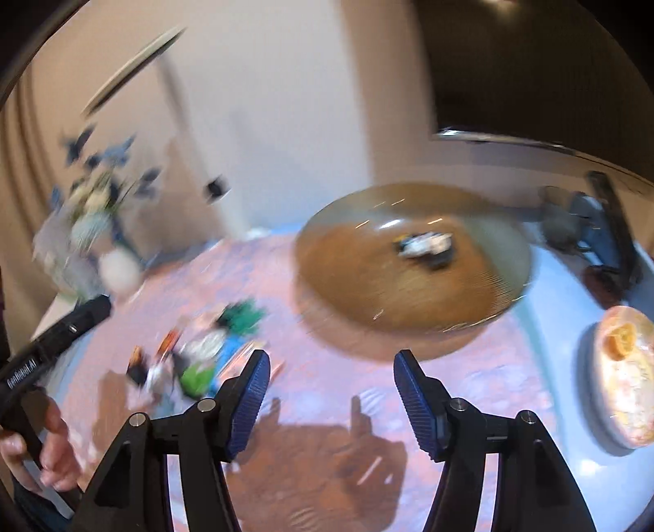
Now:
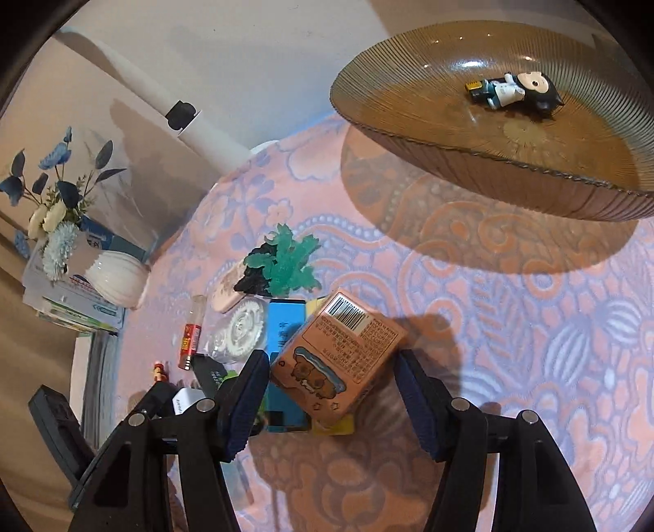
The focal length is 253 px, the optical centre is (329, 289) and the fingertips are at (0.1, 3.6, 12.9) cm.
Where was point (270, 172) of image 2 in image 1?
[256, 257]
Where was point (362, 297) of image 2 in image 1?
[276, 351]
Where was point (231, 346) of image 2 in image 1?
[200, 351]
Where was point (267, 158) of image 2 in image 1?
[257, 245]
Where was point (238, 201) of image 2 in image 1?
[229, 267]
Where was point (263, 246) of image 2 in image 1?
[235, 305]
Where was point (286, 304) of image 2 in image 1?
[236, 342]
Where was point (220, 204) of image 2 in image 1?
[217, 263]
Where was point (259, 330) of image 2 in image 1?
[217, 350]
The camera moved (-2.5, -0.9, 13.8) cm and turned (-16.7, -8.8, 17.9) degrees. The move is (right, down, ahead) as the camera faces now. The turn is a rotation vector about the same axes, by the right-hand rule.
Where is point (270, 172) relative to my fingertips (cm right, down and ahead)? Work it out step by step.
Match in image 1: (256, 257)
Lens distortion: too large to triangulate
Depth ≈ 23.3 cm
Right of the camera ≈ -6.1 cm
Down from the camera ≈ -12.0 cm
From the fingertips = (right, down, depth) - fingertips = (-6.1, -12.0, 23.3) - (0.1, 3.6, 12.9) = (-6.2, -15.6, 10.4) cm
Would closing now pinch that exact spot? no
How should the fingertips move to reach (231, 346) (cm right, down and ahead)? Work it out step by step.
Match in image 1: (200, 351)
Lens distortion: too large to triangulate
Depth ≈ 16.6 cm
Right of the camera ≈ -7.0 cm
Down from the camera ≈ 4.0 cm
From the fingertips = (right, down, depth) - fingertips = (-7.0, 4.0, 16.6) - (0.1, 3.6, 12.9) = (-7.1, 0.4, 3.7) cm
Would closing now pinch that exact spot? no
